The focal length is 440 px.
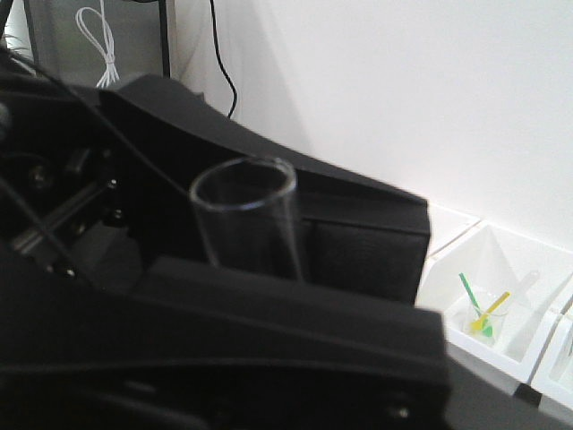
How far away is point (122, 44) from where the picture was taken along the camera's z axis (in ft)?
3.176

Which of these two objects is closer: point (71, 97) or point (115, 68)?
point (71, 97)

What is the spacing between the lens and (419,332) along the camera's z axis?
7.1 centimetres

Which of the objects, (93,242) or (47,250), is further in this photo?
(93,242)

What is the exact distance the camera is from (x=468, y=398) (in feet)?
0.227

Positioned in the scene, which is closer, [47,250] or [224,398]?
[224,398]

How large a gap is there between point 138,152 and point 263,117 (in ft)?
2.889

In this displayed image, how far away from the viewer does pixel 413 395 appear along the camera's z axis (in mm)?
64

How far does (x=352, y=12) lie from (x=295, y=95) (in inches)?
8.07

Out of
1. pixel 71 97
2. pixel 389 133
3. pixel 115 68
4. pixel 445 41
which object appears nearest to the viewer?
pixel 71 97

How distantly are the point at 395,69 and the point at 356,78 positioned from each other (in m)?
0.080

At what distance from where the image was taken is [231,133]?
0.448 feet

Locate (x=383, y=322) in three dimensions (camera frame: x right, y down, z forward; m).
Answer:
(0.016, 0.020, 0.072)

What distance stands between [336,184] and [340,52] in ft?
2.454

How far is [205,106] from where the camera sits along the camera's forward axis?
6.12 inches

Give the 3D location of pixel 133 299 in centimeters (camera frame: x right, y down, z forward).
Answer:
(-2.4, 1.6, 7.2)

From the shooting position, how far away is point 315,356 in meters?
0.065

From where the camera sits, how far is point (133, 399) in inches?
2.49

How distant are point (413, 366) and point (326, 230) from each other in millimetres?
55

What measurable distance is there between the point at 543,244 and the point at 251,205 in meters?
0.671

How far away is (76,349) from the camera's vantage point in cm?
6.2

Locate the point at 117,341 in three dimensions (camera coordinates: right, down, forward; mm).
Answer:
(-24, 20, 64)

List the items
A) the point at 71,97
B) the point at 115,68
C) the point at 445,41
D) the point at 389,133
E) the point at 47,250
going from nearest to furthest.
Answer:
the point at 47,250 < the point at 71,97 < the point at 445,41 < the point at 389,133 < the point at 115,68
